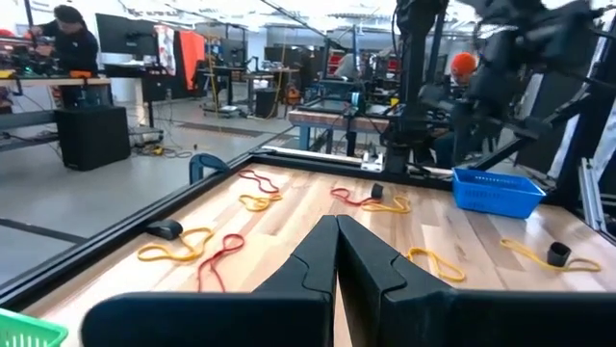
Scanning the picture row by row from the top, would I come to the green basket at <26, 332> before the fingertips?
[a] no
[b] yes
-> a
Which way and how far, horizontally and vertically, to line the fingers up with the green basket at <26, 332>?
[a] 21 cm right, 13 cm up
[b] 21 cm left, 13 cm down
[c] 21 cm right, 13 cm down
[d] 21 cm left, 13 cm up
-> b
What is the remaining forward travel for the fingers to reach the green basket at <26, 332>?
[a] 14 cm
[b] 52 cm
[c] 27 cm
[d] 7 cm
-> d
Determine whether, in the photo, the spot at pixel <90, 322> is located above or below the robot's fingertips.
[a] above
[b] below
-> b
